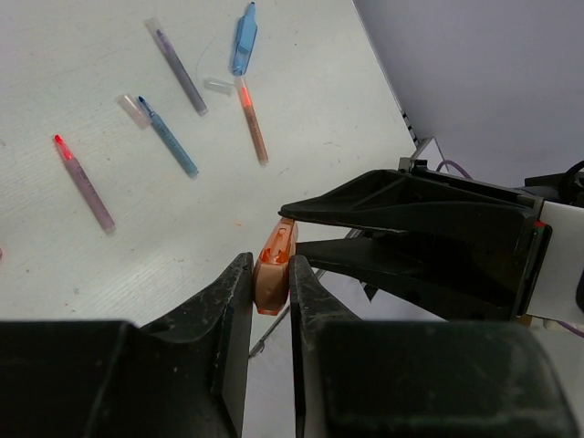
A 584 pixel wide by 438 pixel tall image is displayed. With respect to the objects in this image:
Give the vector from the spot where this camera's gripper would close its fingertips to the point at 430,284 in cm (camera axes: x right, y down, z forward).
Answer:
(8.3, 1.6, 4.1)

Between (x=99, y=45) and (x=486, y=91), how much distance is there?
2.140 feet

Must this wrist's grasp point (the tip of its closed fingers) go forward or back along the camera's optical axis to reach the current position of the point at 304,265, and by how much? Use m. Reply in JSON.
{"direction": "back", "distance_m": 0.023}

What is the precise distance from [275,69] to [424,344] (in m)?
0.551

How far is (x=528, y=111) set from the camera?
0.651m

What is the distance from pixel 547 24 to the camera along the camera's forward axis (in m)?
0.560

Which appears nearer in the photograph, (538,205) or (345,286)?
(538,205)

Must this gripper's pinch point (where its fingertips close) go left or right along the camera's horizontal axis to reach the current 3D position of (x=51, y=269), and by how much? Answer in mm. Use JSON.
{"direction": "left", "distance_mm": 218}

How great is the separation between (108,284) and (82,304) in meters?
0.030

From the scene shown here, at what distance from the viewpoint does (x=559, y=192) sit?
0.803ft

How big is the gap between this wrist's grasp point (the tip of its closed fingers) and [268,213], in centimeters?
35.8

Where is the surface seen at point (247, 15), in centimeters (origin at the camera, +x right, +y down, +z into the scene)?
(-5.2, -28.5, 49.0)

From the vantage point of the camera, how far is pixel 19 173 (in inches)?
12.89

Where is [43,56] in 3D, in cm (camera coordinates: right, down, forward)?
(-23.6, -16.2, 34.5)

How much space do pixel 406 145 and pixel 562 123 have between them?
266 millimetres

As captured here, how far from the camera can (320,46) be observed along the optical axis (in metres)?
0.595

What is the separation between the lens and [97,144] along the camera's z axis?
37.1 cm

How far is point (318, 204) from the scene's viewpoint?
0.691 feet

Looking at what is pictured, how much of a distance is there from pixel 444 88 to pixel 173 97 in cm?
54.8

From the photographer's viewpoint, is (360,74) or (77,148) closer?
(77,148)

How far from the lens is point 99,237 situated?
36.7 centimetres

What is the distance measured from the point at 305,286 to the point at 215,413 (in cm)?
4.4

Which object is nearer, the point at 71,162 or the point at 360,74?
the point at 71,162

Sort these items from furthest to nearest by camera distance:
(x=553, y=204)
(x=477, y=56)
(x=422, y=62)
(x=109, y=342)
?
(x=422, y=62) → (x=477, y=56) → (x=553, y=204) → (x=109, y=342)

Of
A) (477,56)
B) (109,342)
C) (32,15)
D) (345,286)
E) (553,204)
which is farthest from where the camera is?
(477,56)

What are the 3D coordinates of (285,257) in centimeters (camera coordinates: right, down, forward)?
(0.0, 1.4, 14.5)

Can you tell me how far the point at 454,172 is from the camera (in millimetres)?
822
